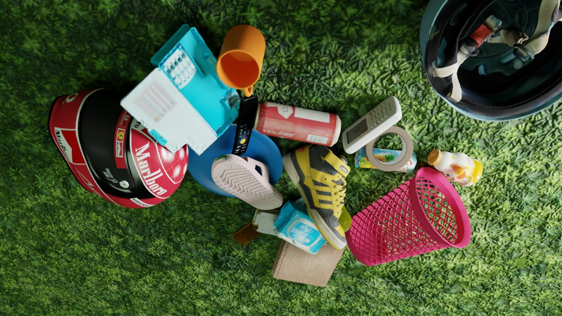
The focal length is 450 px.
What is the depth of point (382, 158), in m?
0.945
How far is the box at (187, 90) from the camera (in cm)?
82.0
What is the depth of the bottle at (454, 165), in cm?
93.9
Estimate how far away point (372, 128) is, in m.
0.882
